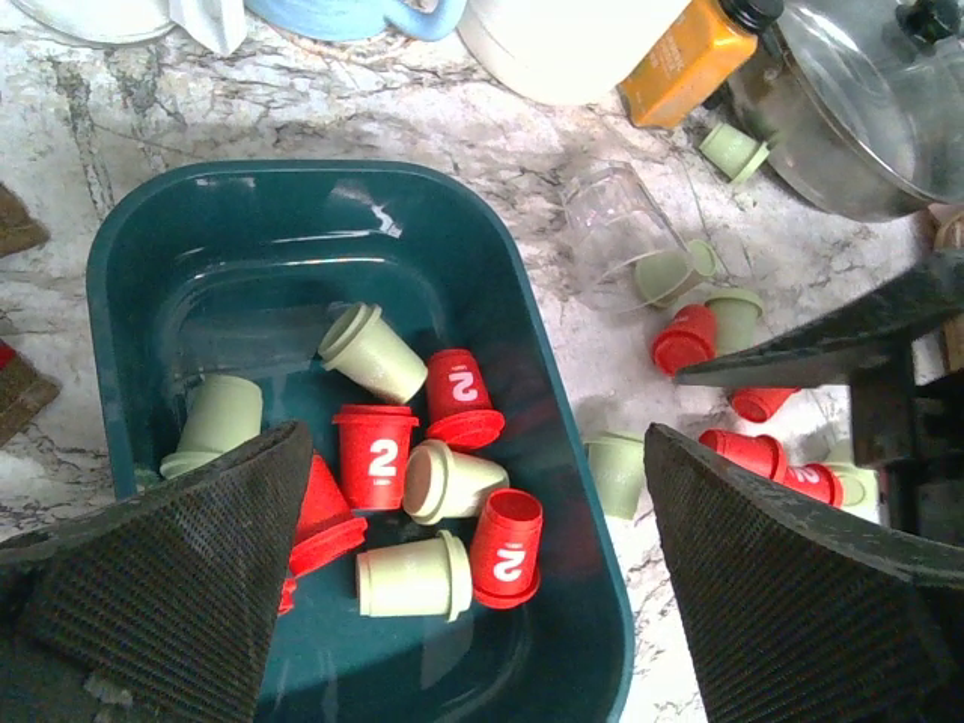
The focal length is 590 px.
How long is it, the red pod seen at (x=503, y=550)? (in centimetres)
5.0
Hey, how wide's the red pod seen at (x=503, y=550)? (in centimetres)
2.7
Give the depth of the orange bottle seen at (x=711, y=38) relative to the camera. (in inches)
13.8
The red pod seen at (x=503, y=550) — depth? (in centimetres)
23.8
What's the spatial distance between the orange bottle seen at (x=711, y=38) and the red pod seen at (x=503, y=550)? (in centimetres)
32.0
